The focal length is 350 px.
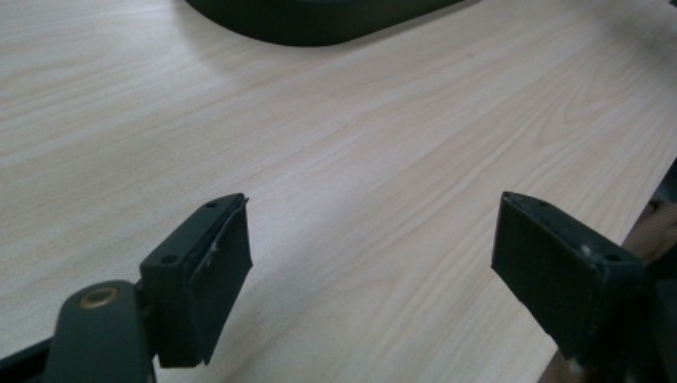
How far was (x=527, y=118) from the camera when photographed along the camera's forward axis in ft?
0.76

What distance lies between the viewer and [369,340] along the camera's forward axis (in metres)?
0.14

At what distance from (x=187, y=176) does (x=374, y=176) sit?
8.8 centimetres

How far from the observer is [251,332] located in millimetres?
128

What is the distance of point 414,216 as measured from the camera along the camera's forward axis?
0.562ft

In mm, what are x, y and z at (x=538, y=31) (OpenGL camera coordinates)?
(173, 139, -297)

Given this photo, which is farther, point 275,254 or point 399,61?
point 399,61

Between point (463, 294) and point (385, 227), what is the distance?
4.7cm

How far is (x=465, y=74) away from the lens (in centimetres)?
23.9

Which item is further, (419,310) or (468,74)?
(468,74)

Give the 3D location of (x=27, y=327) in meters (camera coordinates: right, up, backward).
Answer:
(-0.101, -0.044, -0.112)

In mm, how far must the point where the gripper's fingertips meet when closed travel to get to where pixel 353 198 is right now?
54

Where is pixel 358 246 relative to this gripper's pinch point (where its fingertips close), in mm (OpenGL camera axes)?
(-1, -17, -43)

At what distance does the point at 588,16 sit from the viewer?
33.8cm

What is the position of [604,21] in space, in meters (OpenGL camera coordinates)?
(0.264, 0.169, -0.341)

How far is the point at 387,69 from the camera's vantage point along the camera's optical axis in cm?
22.0

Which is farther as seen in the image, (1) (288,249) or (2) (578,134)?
(2) (578,134)

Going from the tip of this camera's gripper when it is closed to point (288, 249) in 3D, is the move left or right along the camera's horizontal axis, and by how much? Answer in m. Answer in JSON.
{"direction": "left", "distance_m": 0.031}

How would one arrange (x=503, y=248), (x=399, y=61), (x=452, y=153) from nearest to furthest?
(x=503, y=248) → (x=452, y=153) → (x=399, y=61)

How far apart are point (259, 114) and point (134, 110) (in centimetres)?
5.7

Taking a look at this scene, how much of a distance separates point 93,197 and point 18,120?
0.161 feet

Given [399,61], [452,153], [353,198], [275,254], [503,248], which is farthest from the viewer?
[399,61]

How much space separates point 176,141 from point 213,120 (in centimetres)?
2.0

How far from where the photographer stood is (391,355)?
13.7cm

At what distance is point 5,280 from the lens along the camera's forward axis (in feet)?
0.38

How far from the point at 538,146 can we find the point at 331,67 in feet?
0.46

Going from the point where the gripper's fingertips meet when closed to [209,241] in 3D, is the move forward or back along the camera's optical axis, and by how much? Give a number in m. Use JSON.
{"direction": "back", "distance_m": 0.040}
